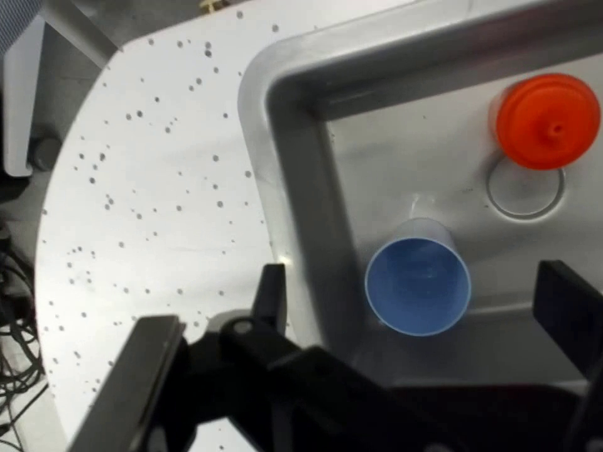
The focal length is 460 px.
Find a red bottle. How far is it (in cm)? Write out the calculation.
Location: (547, 122)
Edge pixels: (546, 73), (546, 170)
Span in pixels = 170 − 73 = 97 px
Real span ≈ 3.4 cm
Distance = focal length × real span / span in pixels = 460 × 3.4 / 97 = 16.1 cm
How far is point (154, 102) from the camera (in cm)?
22.9
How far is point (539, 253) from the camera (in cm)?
26.1
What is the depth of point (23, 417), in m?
1.104
